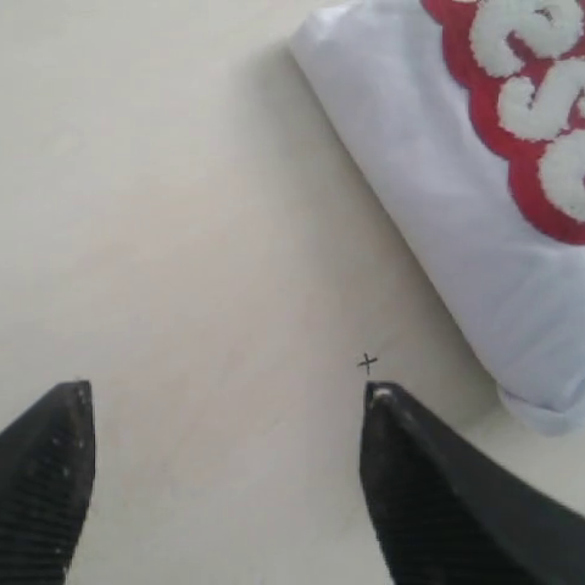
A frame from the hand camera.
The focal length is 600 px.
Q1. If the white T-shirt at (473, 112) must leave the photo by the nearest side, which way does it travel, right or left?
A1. right

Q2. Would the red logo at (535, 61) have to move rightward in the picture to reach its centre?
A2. no

